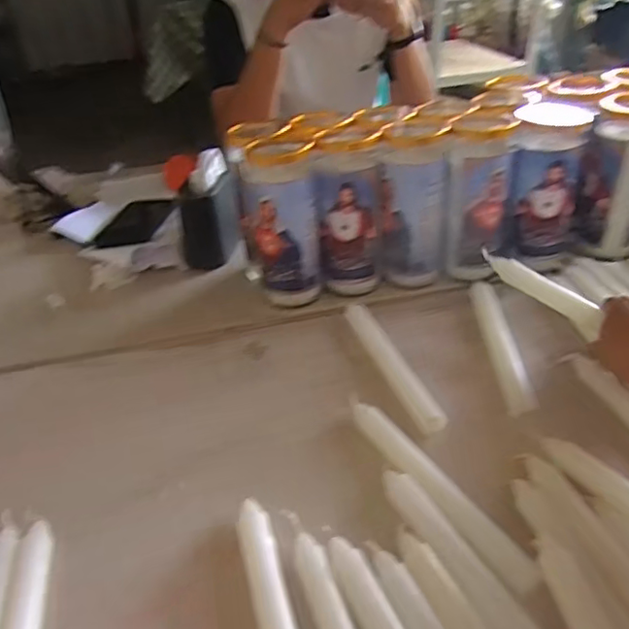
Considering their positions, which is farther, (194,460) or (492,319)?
(492,319)

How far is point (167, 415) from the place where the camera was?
0.547 metres

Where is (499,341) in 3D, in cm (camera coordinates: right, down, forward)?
(18.3, 2.6, 56.6)

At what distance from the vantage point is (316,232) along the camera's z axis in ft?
2.149

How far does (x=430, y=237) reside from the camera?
679 mm

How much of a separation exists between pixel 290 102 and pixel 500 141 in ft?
2.146

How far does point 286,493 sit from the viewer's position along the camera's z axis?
460mm

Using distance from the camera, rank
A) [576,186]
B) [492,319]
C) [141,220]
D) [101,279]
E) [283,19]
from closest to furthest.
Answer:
[492,319], [576,186], [101,279], [283,19], [141,220]

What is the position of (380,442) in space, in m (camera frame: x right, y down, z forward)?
(0.054, 0.105, 0.473)

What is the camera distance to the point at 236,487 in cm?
47.6

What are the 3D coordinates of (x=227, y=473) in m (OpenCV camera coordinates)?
(-0.074, 0.136, 0.491)

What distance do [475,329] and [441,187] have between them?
0.570 ft

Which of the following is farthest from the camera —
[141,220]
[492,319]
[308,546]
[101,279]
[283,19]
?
[141,220]

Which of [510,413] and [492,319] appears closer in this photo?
[510,413]

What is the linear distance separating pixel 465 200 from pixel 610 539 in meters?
0.392

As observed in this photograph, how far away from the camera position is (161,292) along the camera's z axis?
0.747 metres

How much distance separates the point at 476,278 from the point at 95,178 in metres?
0.824

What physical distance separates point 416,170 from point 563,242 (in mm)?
219

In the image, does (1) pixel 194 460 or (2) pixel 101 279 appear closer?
(1) pixel 194 460

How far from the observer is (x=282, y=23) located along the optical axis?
0.931 meters

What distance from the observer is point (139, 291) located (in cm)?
75.2

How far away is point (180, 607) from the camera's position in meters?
0.390

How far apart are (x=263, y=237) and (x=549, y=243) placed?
35.5 cm
